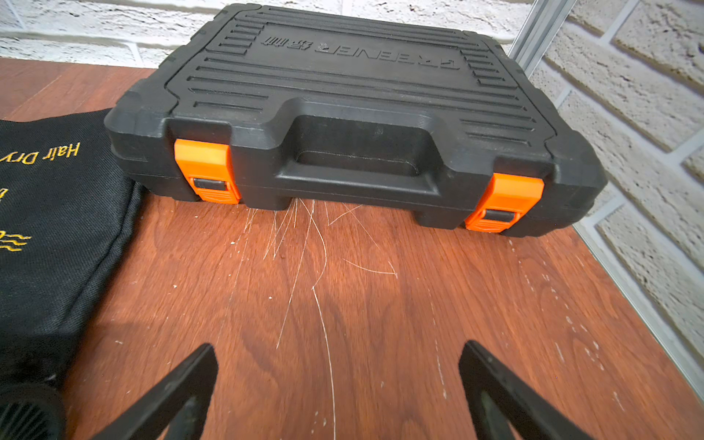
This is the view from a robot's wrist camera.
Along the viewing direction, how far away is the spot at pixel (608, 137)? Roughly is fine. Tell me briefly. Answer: From the lens, the spot at pixel (608, 137) is about 0.27 metres away.
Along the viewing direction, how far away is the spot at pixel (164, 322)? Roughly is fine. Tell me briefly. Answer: From the lens, the spot at pixel (164, 322) is about 0.16 metres away.
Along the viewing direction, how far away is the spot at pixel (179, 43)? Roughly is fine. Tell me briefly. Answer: From the lens, the spot at pixel (179, 43) is about 0.34 metres away.
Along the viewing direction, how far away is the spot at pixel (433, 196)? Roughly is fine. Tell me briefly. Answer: From the lens, the spot at pixel (433, 196) is about 0.18 metres away.
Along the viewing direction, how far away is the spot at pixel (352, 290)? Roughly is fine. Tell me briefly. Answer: From the lens, the spot at pixel (352, 290) is about 0.18 metres away.
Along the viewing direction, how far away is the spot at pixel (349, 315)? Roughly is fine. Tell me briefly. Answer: From the lens, the spot at pixel (349, 315) is about 0.17 metres away.
